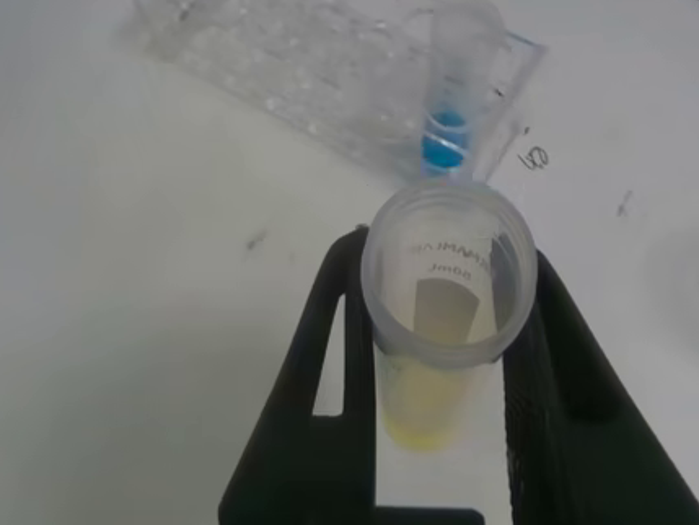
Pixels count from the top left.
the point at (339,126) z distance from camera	35.4 centimeters.
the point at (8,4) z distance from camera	42.8 centimeters.
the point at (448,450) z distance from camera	27.7 centimeters.
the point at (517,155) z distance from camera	34.0 centimeters.
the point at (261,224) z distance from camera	33.6 centimeters.
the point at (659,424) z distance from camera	27.3 centimeters.
